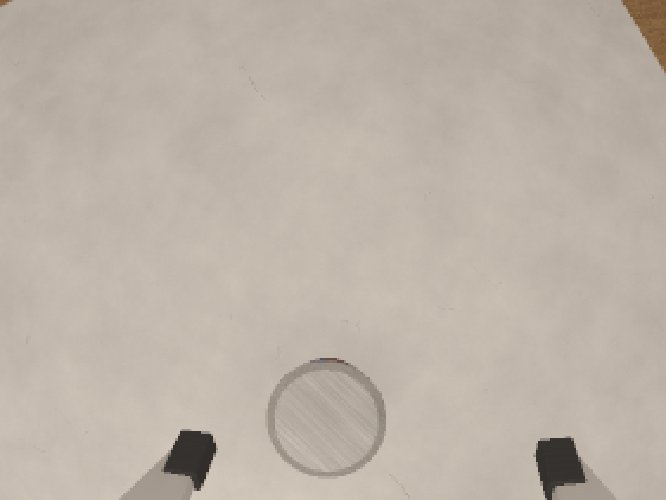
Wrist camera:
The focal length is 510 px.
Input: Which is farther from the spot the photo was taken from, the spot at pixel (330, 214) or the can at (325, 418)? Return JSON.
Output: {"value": "spot at pixel (330, 214)"}
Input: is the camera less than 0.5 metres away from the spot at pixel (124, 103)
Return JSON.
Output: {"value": true}
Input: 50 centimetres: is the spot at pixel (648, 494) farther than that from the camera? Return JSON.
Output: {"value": false}
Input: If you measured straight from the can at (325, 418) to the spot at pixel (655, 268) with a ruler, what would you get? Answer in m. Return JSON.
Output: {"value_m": 0.311}
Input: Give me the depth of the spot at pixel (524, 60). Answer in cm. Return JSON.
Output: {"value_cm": 39.7}
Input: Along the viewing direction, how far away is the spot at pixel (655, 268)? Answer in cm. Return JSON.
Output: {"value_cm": 36.1}
